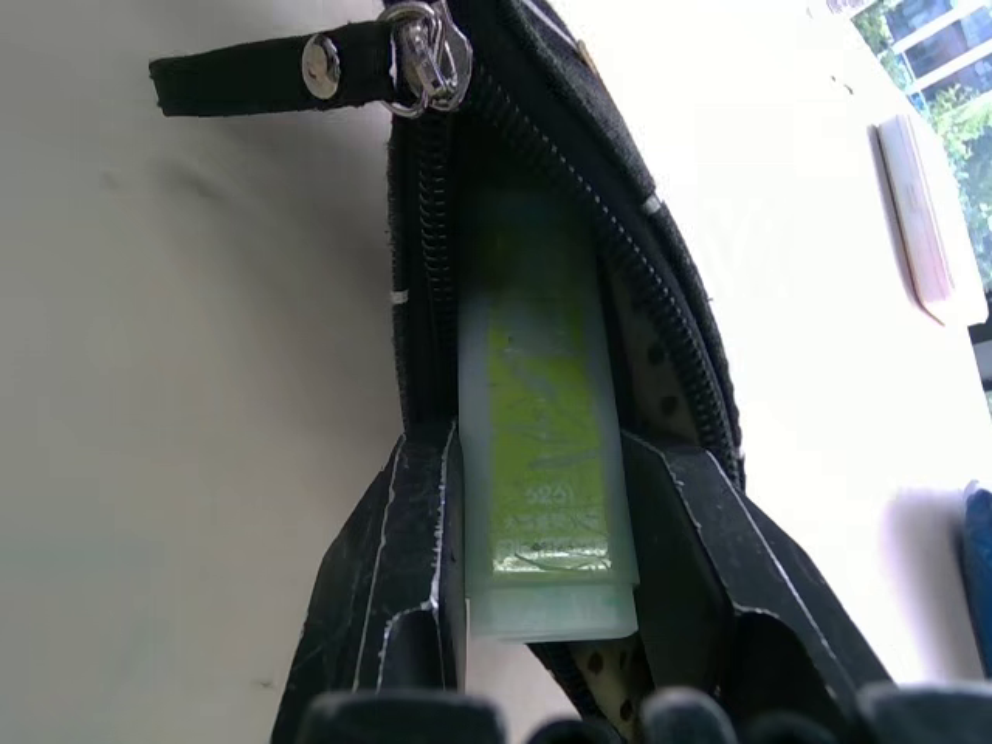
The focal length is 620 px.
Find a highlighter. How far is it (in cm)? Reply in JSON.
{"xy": [546, 467], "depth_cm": 8.4}
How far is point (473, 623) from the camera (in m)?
0.077
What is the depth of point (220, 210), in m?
0.130
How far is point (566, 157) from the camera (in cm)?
8.3
